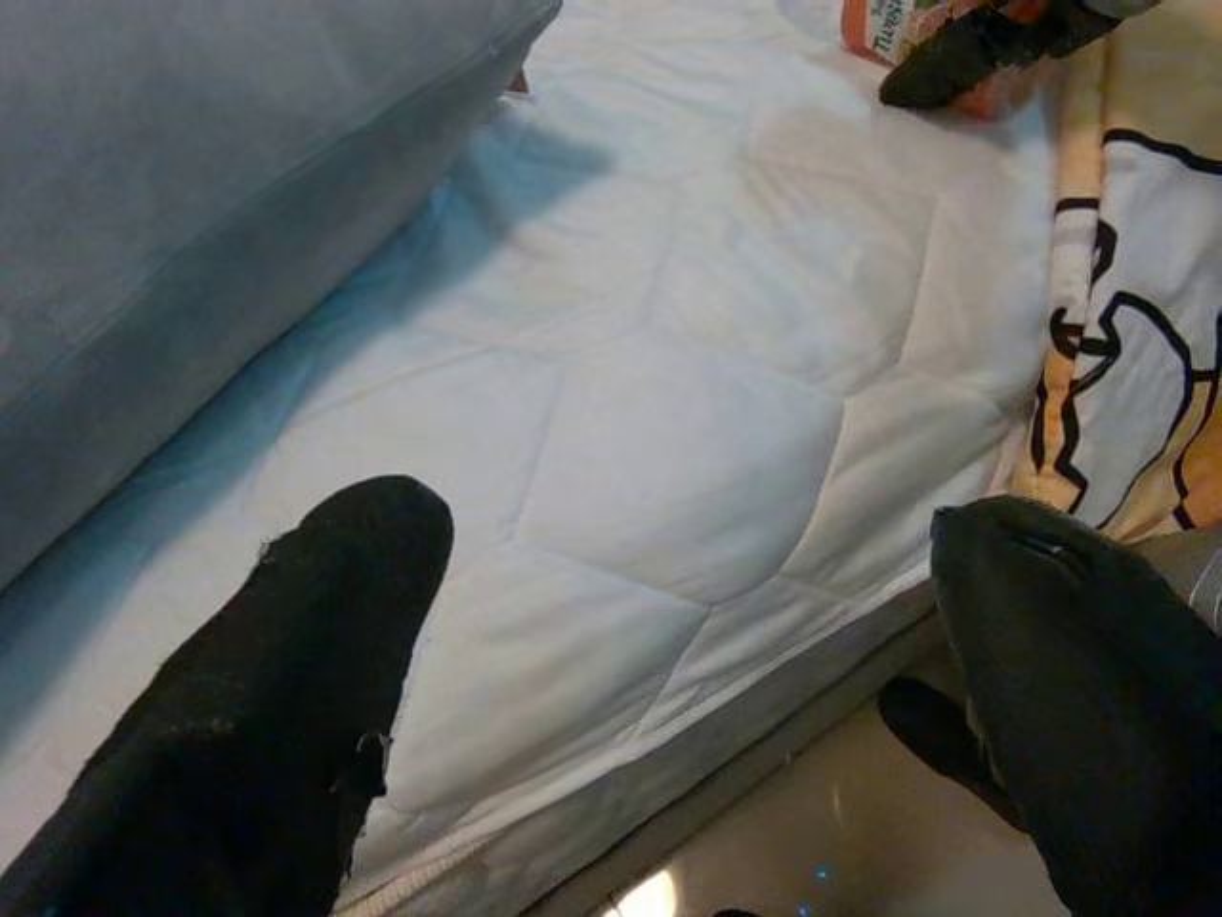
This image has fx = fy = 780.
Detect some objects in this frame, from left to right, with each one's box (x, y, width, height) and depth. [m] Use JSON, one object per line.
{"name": "blue-gray pillow", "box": [0, 0, 559, 588], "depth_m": 0.249}
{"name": "orange cartoon blanket", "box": [1012, 0, 210, 541], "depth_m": 0.368}

